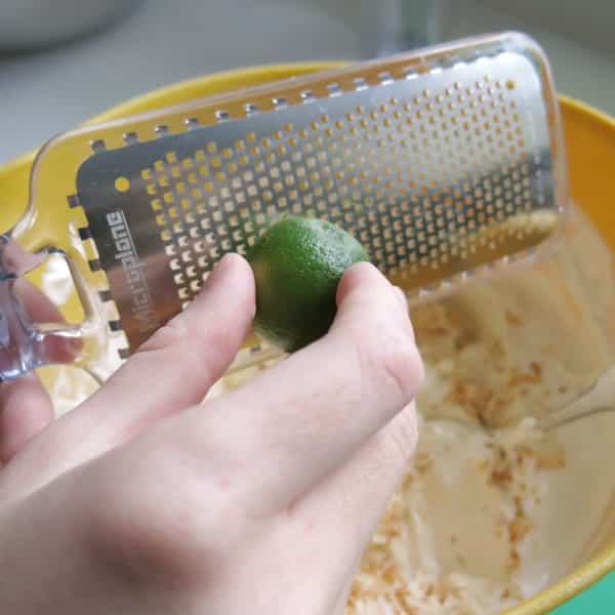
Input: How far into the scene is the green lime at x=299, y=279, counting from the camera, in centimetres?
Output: From the viewpoint of this photo, the green lime at x=299, y=279 is 34.7cm away.
